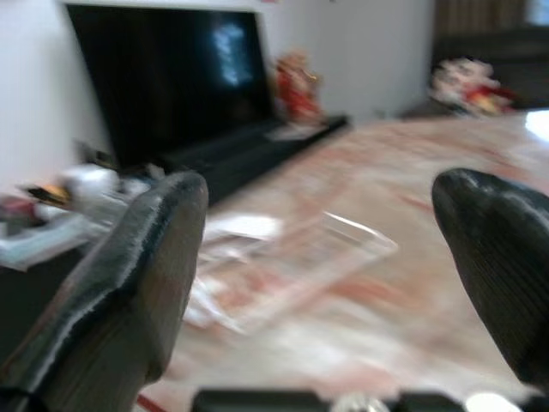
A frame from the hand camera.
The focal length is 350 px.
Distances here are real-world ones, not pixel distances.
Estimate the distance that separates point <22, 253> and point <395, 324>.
91.2 centimetres
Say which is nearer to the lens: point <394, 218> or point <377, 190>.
point <394, 218>
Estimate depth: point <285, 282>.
32.3 centimetres
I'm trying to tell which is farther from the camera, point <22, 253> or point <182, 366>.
point <22, 253>
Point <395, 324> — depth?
25.5 centimetres
